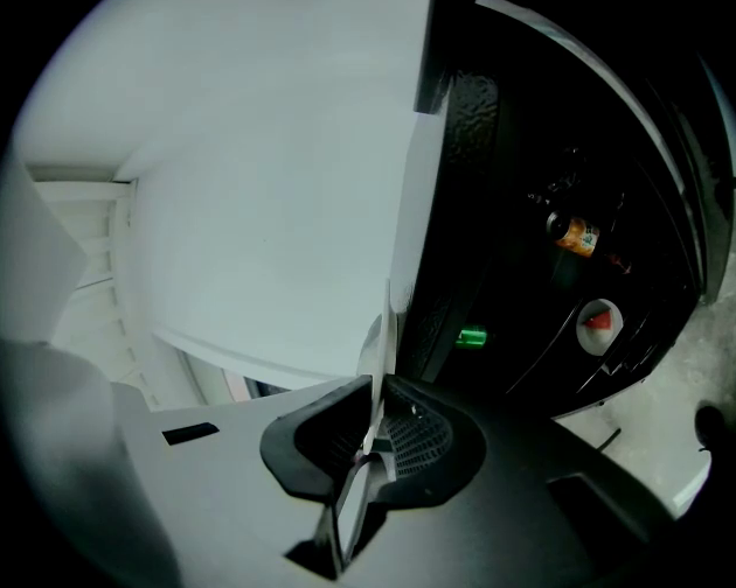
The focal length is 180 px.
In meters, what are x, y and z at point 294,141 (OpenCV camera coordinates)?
(-0.208, -0.422, 0.380)

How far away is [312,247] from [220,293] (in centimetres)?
42.1

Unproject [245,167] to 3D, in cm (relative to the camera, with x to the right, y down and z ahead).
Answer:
(-38.0, -38.7, 41.2)

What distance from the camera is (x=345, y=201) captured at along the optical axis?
42.8 centimetres

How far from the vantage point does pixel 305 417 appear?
6.0cm

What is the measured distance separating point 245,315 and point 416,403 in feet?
2.22

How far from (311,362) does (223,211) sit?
0.60 m

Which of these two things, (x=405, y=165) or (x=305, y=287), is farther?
(x=305, y=287)

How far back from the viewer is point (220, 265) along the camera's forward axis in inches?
20.55

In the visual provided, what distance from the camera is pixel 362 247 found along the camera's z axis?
18.28 inches

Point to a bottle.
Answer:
(577,237)

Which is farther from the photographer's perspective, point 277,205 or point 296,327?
point 296,327

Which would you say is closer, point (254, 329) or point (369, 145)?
point (369, 145)

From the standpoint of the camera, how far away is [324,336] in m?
0.56

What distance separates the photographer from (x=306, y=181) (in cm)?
41.8

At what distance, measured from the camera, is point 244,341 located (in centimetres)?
59.9

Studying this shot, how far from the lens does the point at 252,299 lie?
54.4 cm

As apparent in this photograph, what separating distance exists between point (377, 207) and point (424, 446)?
467 millimetres
